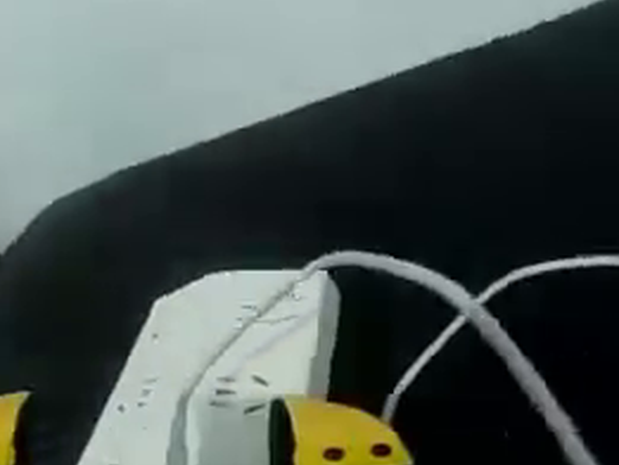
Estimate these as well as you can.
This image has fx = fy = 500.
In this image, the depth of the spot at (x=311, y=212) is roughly 328 millimetres.
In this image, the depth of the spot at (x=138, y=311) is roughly 320 millimetres.
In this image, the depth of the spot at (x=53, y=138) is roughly 525 millimetres.
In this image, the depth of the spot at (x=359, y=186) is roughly 326 millimetres.
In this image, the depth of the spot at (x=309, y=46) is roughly 410 millimetres.
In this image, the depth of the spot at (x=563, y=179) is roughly 245 millimetres.
